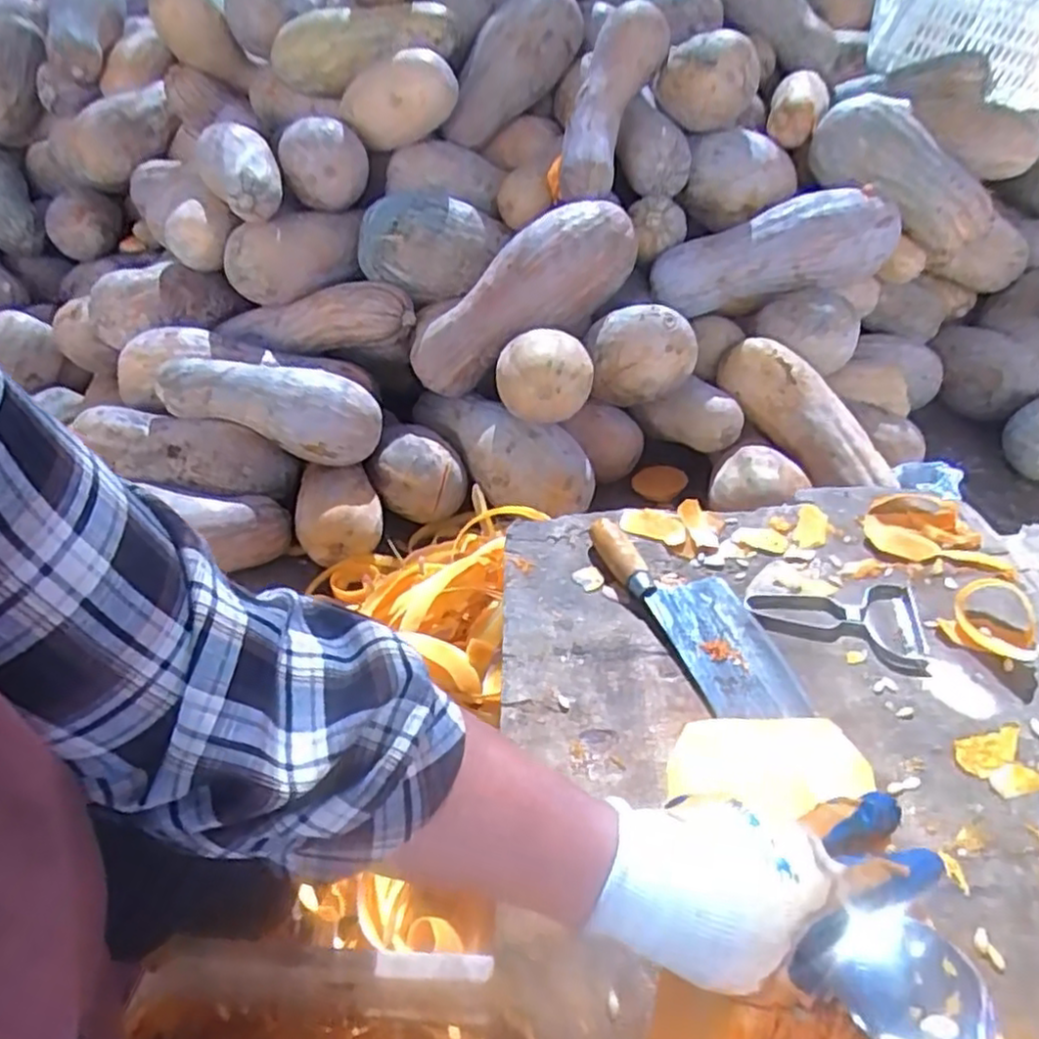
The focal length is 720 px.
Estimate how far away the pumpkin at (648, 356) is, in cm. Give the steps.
Edges: (585, 346), (698, 347)
Actual size ≈ 18.9 cm
Apparent size = √((698 - 585)² + (347 - 346)²) = 113 px
Distance from the camera = focal length × actual size / apparent size = 720 × 18.9 / 113 = 120.4 cm
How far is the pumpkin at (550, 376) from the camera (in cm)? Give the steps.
Edges: (495, 376), (593, 376)
Actual size ≈ 14.9 cm
Apparent size = 593 - 495 = 98 px
Distance from the camera = focal length × actual size / apparent size = 720 × 14.9 / 98 = 109.5 cm
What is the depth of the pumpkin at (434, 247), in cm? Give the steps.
Edges: (358, 239), (510, 238)
Actual size ≈ 27.7 cm
Apparent size = √((510 - 358)² + (239 - 238)²) = 152 px
Distance from the camera = focal length × actual size / apparent size = 720 × 27.7 / 152 = 131.2 cm
